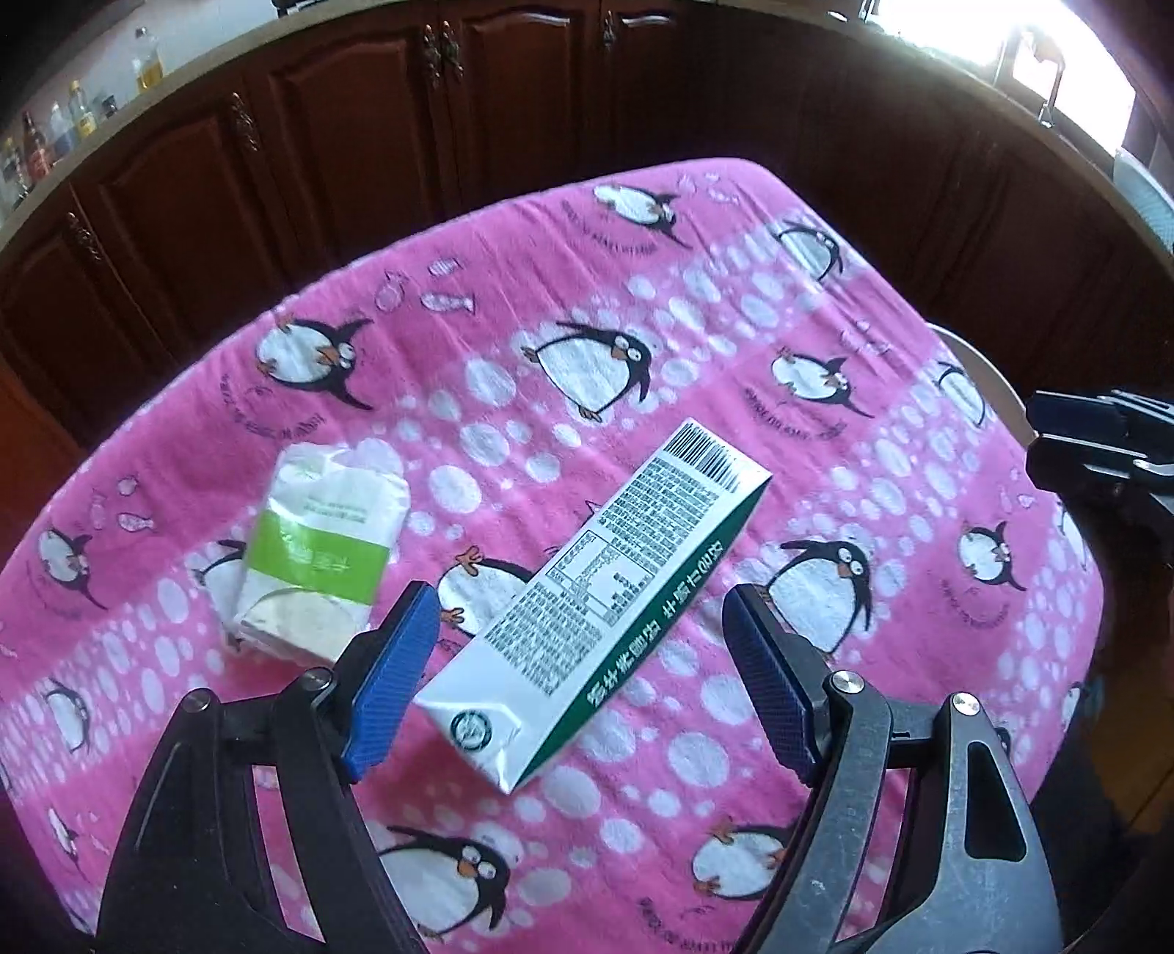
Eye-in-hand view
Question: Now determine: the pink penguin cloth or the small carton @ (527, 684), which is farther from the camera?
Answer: the pink penguin cloth

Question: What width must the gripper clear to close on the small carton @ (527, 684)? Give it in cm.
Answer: 3.6 cm

